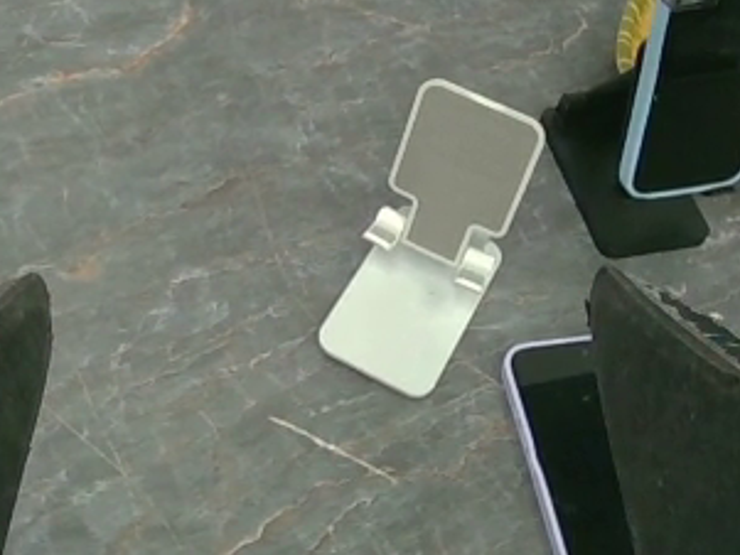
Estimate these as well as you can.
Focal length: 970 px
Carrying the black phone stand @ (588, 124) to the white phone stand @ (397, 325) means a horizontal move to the left in the frame.
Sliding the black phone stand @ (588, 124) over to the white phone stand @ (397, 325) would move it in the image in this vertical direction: down.
